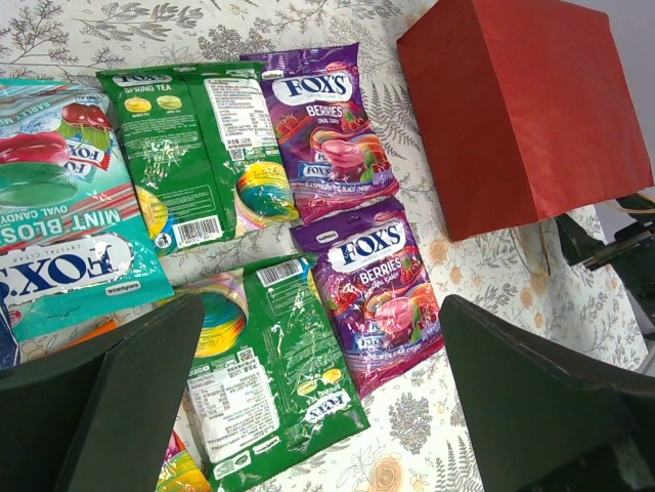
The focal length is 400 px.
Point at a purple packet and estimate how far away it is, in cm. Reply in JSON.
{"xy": [374, 284], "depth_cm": 39.2}
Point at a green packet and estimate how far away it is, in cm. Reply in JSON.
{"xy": [199, 135], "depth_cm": 32.0}
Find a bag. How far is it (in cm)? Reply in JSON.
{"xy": [526, 117], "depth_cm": 41.0}
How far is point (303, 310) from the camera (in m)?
0.329
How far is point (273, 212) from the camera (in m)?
0.354
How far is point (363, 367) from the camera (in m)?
0.375
